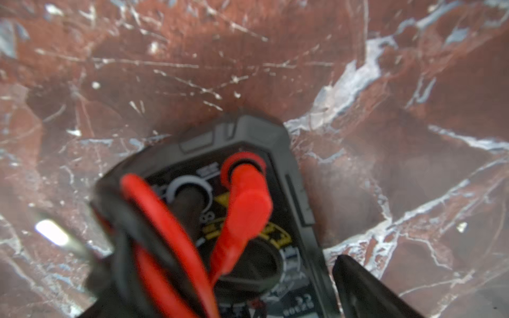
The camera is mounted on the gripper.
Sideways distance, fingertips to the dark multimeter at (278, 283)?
Right 1.1cm

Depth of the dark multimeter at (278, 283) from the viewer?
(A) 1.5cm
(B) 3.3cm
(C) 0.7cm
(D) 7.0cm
D

